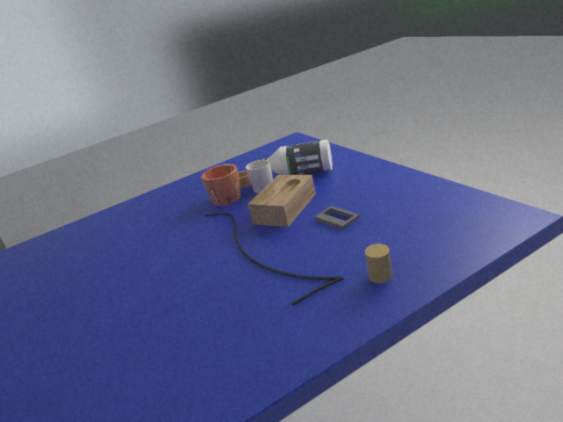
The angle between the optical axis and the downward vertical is 63 deg.
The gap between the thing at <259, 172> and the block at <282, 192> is 34mm.
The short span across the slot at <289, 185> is 29mm.
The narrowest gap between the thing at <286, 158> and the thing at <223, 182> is 60mm.
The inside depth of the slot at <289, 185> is 10mm.
